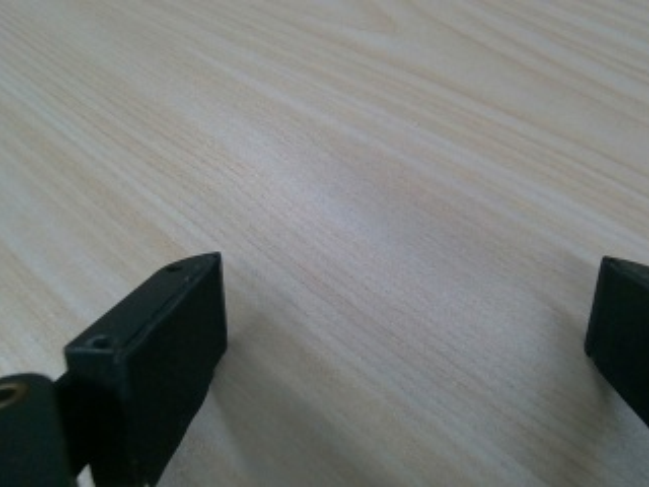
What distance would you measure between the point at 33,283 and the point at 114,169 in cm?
3.8

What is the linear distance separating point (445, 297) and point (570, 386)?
35 mm

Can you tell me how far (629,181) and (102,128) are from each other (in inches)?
6.27

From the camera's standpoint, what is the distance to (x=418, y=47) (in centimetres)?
15.0

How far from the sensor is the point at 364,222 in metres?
0.120

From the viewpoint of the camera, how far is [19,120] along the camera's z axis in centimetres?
14.7

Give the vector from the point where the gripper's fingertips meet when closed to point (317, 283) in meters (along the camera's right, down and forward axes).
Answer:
(-0.020, 0.002, 0.002)

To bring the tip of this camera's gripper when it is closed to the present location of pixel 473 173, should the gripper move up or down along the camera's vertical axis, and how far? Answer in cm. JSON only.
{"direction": "up", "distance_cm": 2.9}

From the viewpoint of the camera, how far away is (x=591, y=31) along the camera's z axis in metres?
0.148

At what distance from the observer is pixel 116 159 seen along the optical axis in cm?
13.7

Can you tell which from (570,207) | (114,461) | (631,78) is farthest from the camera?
(631,78)

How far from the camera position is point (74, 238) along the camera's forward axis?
0.410ft

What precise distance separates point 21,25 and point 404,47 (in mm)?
140

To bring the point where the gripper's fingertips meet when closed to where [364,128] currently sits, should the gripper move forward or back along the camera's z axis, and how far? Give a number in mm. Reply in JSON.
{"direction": "forward", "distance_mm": 24}

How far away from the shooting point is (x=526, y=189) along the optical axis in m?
0.120

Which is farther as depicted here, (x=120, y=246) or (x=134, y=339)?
(x=120, y=246)

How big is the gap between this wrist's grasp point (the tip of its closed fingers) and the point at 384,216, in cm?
1.8

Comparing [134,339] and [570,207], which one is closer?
[134,339]

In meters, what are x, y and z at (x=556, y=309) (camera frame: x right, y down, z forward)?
(0.057, 0.016, 0.104)

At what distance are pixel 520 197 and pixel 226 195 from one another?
83mm

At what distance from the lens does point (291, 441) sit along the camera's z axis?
3.78 inches

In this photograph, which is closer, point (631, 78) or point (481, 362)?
point (481, 362)

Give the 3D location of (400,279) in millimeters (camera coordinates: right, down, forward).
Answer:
(20, 9, 111)

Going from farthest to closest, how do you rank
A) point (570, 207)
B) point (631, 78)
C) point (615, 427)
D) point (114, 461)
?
point (631, 78)
point (570, 207)
point (615, 427)
point (114, 461)

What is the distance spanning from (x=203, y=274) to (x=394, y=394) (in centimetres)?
5.0

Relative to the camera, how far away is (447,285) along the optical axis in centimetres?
10.9

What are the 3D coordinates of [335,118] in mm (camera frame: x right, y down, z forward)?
(4, -39, 138)
